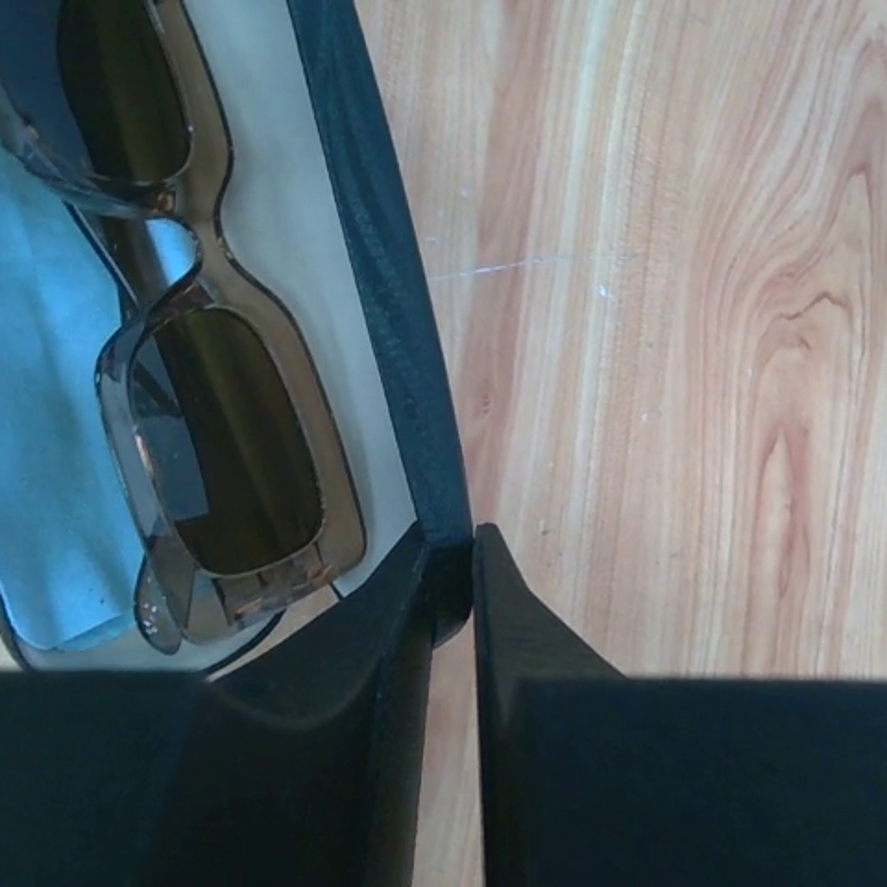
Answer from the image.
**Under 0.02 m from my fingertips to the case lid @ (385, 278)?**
no

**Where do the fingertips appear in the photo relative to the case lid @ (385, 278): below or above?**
below

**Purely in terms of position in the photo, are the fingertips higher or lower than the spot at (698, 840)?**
higher

